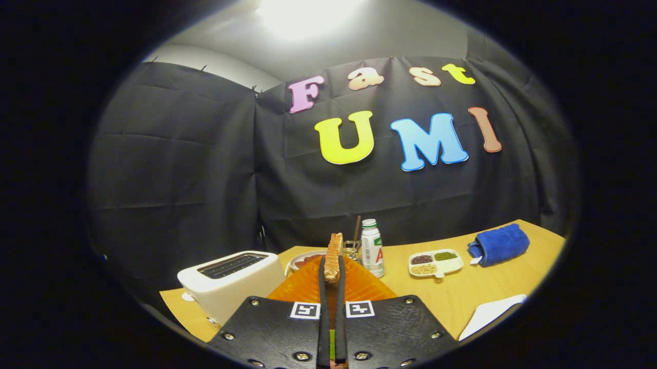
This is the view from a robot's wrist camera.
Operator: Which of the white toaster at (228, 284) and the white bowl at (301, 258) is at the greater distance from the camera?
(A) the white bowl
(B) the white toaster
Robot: (A) the white bowl
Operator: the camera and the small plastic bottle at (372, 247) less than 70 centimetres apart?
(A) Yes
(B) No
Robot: (A) Yes
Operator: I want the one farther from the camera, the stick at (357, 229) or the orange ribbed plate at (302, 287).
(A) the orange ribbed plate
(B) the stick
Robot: (B) the stick
